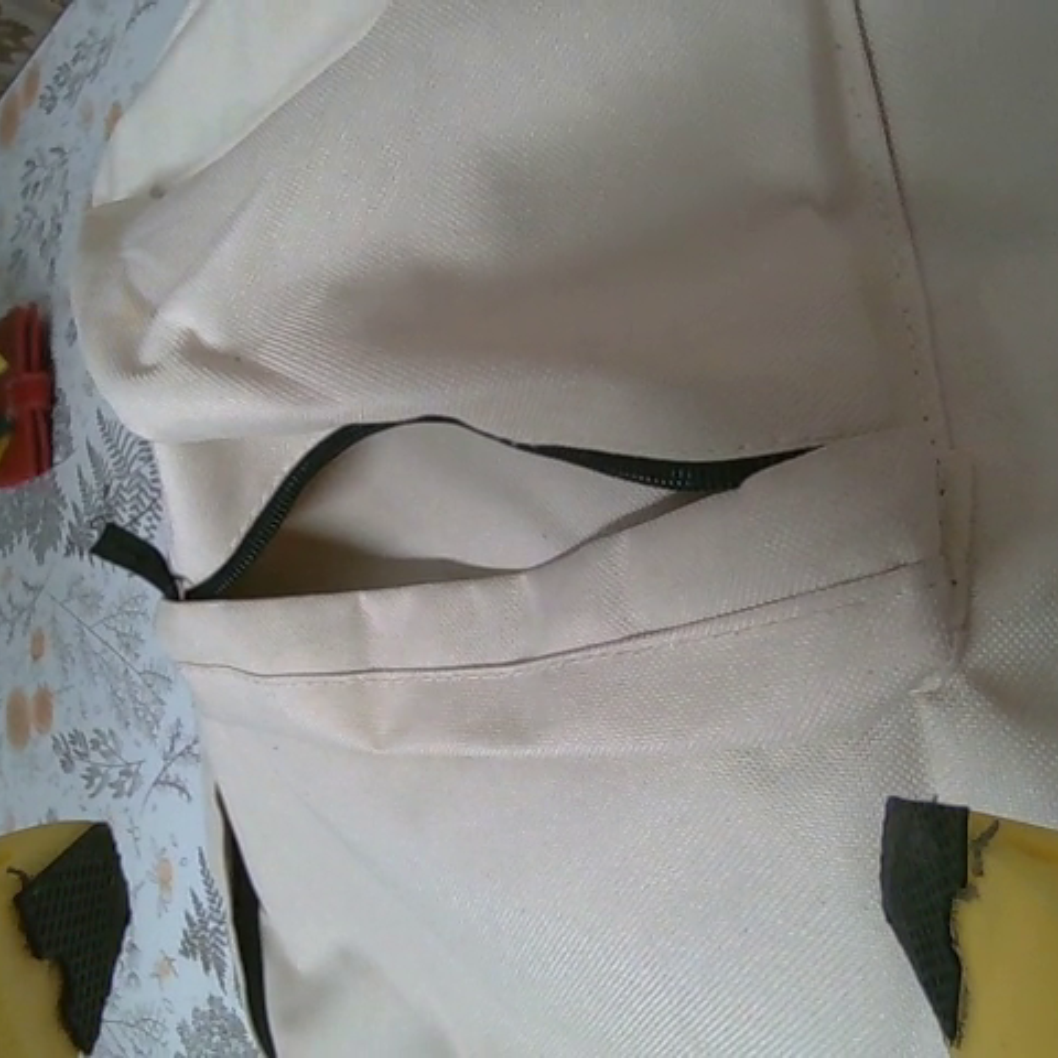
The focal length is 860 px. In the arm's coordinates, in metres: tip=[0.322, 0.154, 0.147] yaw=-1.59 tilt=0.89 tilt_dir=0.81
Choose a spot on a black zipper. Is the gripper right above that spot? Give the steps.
Black zipper: at (675, 474)
Going straight down, the gripper lands at: (775, 773)
Gap right in the image ≈ -0.010 m
Gap up in the image ≈ 0.050 m
Image right, in the arm's axes = (cos(yaw), sin(yaw)) = (cos(-1.59), sin(-1.59)) = (-0.019, -1.000)
Image up, in the arm's axes = (-sin(yaw), cos(yaw)) = (1.000, -0.019)
Move = gap right × image right + gap up × image up = -0.010 × (-0.019, -1.000) + 0.050 × (1.000, -0.019) = (0.050, 0.009) m
Goal = tip + move = (0.322, 0.154) + (0.050, 0.009) = (0.372, 0.163) m
Distance to move = √(0.050² + 0.009²) = 0.051 m
Lined up (within 0.02 m)? 0.051 ≥ 0.02, so no
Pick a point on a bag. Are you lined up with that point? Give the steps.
Bag: at (567, 710)
Going straight down, the gripper lands at: (775, 773)
Gap right in the image ≈ -0.040 m
Gap up in the image ≈ 0.009 m
Image right, in the arm's axes = (cos(yaw), sin(yaw)) = (cos(-1.59), sin(-1.59)) = (-0.019, -1.000)
Image up, in the arm's axes = (-sin(yaw), cos(yaw)) = (1.000, -0.019)
Move = gap right × image right + gap up × image up = -0.040 × (-0.019, -1.000) + 0.009 × (1.000, -0.019) = (0.010, 0.040) m
Goal = tip + move = (0.322, 0.154) + (0.010, 0.040) = (0.332, 0.194) m
Distance to move = √(0.010² + 0.040²) = 0.041 m
Lined up (within 0.02 m)? 0.041 ≥ 0.02, so no
